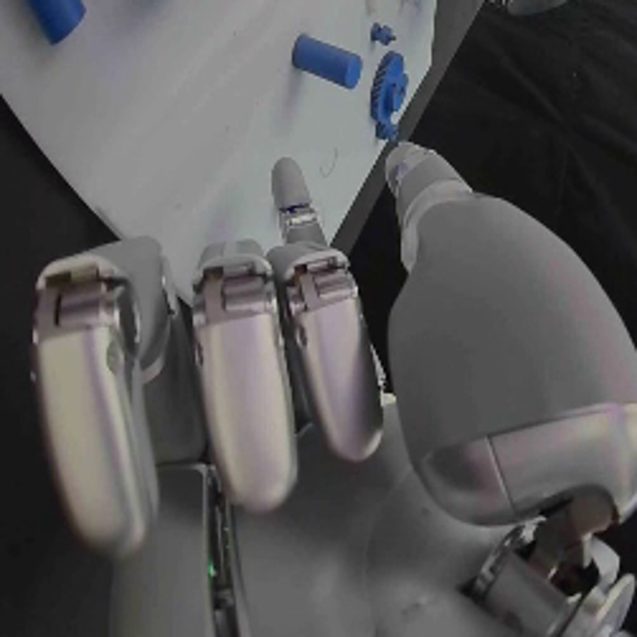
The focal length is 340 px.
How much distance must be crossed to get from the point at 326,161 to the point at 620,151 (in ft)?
2.646

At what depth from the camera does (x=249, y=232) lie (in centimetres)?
20.0

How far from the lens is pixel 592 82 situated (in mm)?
602

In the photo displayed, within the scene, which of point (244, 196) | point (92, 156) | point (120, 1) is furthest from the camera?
point (244, 196)

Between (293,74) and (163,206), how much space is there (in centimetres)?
9.3

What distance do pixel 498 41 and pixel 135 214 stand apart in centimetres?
94.7

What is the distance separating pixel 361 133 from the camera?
295 mm

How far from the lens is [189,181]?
5.91 inches

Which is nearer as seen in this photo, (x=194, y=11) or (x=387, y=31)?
(x=194, y=11)

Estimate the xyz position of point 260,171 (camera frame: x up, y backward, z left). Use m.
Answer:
(0.065, -0.186, 0.035)

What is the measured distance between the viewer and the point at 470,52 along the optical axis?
0.692 metres

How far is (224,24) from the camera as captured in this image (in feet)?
0.423

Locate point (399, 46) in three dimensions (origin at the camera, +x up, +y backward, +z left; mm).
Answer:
(219, -291, -76)

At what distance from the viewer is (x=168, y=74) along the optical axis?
0.396 feet

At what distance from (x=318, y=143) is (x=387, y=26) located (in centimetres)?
10.9

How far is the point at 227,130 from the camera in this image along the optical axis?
0.155 m

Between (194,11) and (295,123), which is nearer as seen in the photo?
(194,11)

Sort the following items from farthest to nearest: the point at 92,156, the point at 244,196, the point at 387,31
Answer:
the point at 387,31 > the point at 244,196 > the point at 92,156

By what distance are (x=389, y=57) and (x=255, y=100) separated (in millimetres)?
178

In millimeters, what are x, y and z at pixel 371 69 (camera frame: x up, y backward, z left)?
(172, -260, -42)

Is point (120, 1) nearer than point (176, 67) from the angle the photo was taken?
Yes

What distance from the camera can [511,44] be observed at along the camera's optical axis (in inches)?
26.43

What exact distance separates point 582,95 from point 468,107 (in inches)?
13.09
